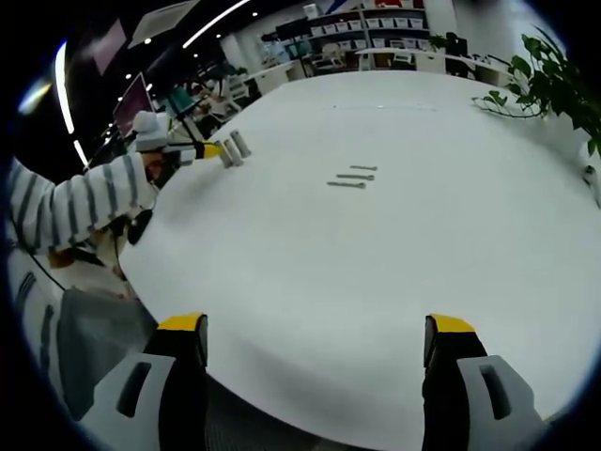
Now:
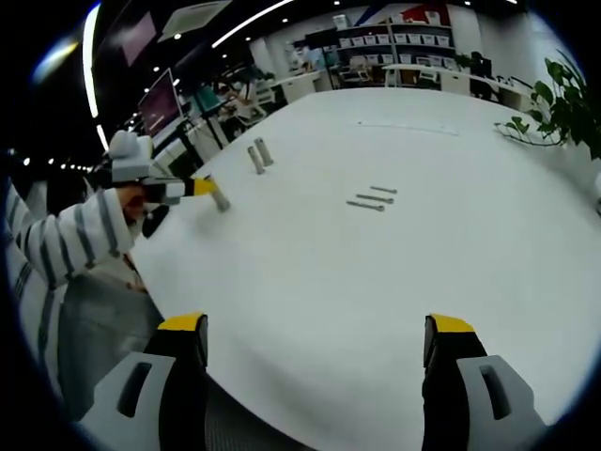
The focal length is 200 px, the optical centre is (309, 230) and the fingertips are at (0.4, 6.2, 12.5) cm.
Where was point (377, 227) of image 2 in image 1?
[359, 206]
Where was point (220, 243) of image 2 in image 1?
[205, 238]
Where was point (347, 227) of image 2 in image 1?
[330, 208]
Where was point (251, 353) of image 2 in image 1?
[252, 347]
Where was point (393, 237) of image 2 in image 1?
[377, 213]
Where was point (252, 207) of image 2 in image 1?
[233, 198]
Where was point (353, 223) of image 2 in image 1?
[335, 205]
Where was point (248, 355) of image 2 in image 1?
[249, 349]
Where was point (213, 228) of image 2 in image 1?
[197, 224]
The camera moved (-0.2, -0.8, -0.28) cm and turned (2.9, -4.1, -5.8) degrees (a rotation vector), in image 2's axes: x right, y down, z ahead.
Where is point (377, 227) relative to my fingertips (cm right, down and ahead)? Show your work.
Match in image 1: (359, 206)
Lens distortion: small
With the camera's turn undone = (359, 206) rotated by (-2.9, 4.1, 5.8) degrees = (376, 222)
Shift in y = 222 − 227 = -5 px, too small to triangulate
Depth by eye ≈ 22.9 cm
Right of the camera ≈ 8.0 cm
Down from the camera ≈ -0.3 cm
Offset = (right, down, depth) − fingertips = (8.0, -0.3, 22.9) − (0.4, 6.2, 12.5) = (7.6, -6.5, 10.4) cm
Would closing now pinch that exact spot? no
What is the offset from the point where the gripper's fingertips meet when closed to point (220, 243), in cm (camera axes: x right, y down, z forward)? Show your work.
Match in image 1: (205, 238)
Lens distortion: small
With the camera's turn undone = (205, 238) rotated by (-2.9, 4.1, 5.8) degrees = (222, 238)
Shift in y = 238 − 243 = -5 px, too small to triangulate
Depth by eye ≈ 29.0 cm
Right of the camera ≈ -14.0 cm
Down from the camera ≈ 2.2 cm
Offset = (right, down, depth) − fingertips = (-14.0, 2.2, 29.0) − (0.4, 6.2, 12.5) = (-14.4, -4.0, 16.5) cm
Would closing now pinch that exact spot? no
